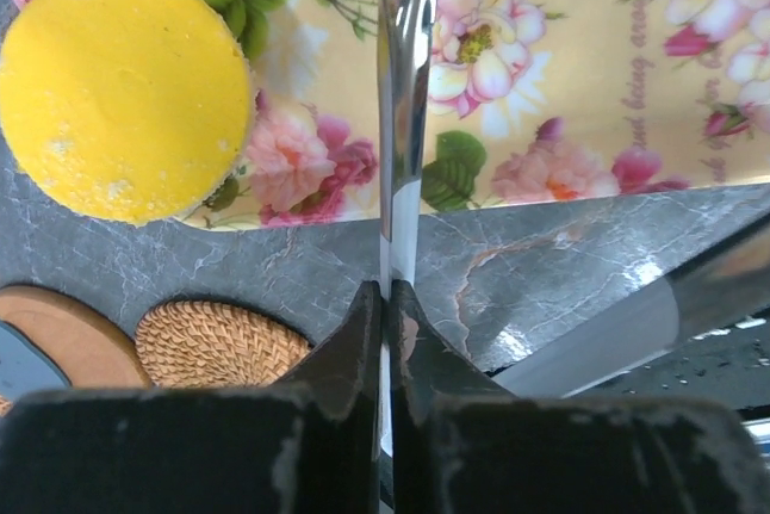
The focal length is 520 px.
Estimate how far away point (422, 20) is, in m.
0.114
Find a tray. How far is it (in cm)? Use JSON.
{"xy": [660, 66], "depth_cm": 11.2}
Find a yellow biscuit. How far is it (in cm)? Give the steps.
Position in the image: (126, 96)
Edge pixels: (31, 3), (215, 187)
Size in pixels = √((215 - 31)² + (187 - 3)²) = 260 px
Real size ≈ 5.4 cm
Depth = focal length × real size / size in pixels = 520 × 5.4 / 260 = 10.8 cm
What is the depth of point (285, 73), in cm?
13.7
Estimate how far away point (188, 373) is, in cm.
24.3
